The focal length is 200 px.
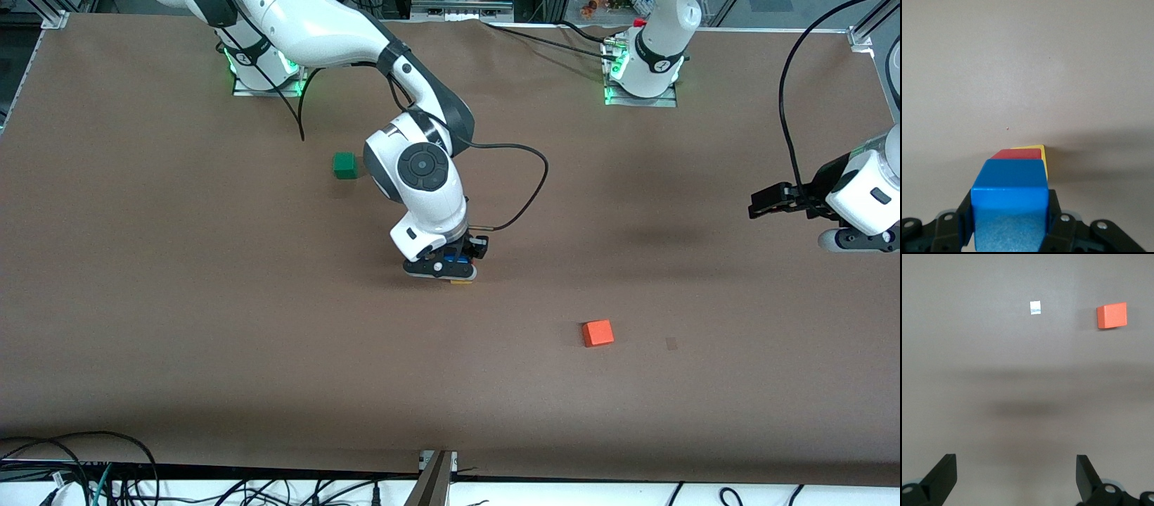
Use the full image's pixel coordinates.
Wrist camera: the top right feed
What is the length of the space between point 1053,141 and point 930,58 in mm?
213

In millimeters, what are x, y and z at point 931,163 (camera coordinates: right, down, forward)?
(-148, 56, 307)

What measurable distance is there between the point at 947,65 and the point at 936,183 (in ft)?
0.587

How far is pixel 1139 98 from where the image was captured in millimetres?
264

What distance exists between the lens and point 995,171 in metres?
0.140

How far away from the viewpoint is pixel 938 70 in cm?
29.2

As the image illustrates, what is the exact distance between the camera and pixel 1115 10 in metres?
0.258

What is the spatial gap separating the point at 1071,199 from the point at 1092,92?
15.1 centimetres

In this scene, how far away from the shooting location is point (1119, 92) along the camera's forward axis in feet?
0.874

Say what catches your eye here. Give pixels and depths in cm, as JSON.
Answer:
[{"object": "blue block", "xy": [1010, 202], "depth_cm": 11.9}]

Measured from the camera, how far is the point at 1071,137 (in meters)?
0.279

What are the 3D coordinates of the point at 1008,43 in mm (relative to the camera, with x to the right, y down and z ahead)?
(-26, -113, 277)

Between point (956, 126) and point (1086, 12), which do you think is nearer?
point (1086, 12)

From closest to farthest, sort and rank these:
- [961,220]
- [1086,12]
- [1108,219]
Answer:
1. [961,220]
2. [1086,12]
3. [1108,219]

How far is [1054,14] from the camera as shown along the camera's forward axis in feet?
0.875

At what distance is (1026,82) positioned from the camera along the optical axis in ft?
0.916

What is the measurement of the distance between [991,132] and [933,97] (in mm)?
101
